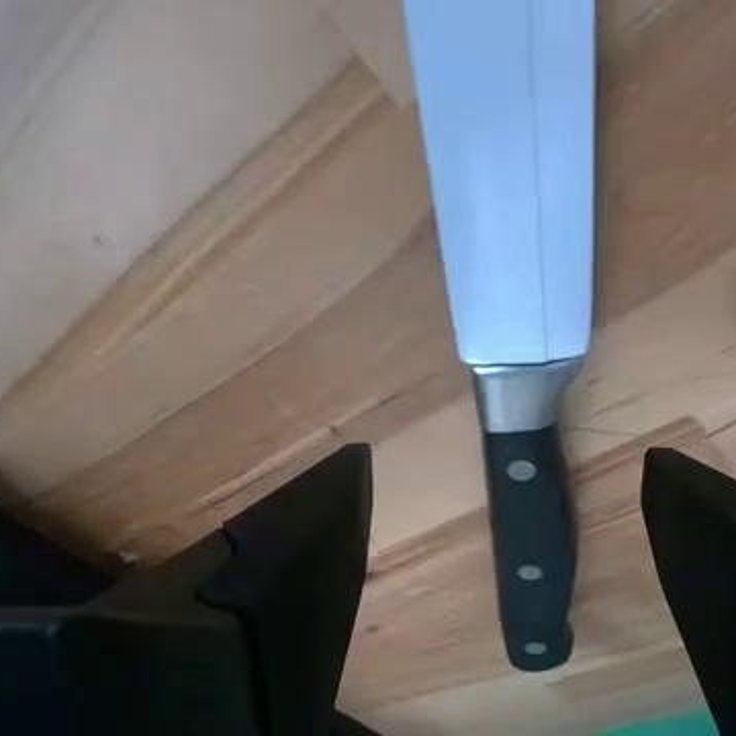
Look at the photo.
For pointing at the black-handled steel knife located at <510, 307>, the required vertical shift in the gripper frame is up.
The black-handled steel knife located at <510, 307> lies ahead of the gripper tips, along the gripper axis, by 2.0 centimetres.
